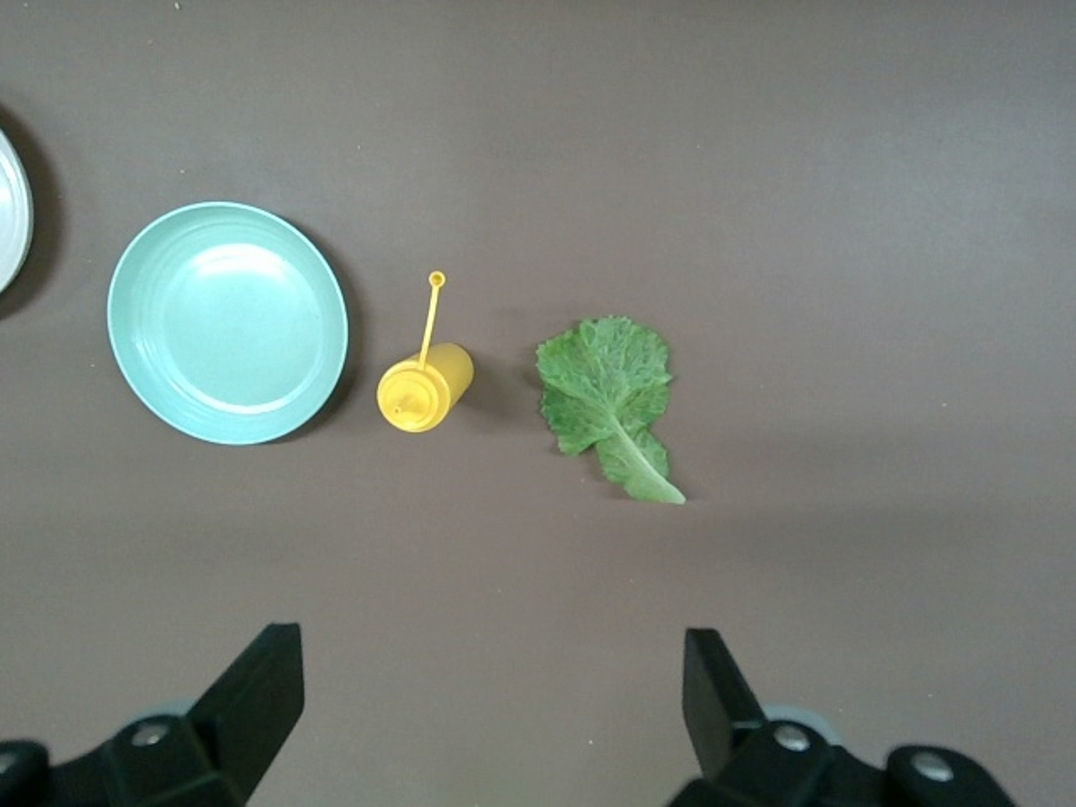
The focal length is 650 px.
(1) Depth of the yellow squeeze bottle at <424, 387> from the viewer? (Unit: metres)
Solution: It's 0.411 m away.
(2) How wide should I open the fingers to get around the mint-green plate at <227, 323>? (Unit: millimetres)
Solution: Just about 200 mm.
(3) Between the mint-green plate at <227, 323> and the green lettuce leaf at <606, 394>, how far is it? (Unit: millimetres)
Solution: That's roughly 326 mm.
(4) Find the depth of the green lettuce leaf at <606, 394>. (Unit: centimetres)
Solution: Estimated at 54.2 cm.
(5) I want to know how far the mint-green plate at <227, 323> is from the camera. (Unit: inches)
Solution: I'd estimate 21.7 in.
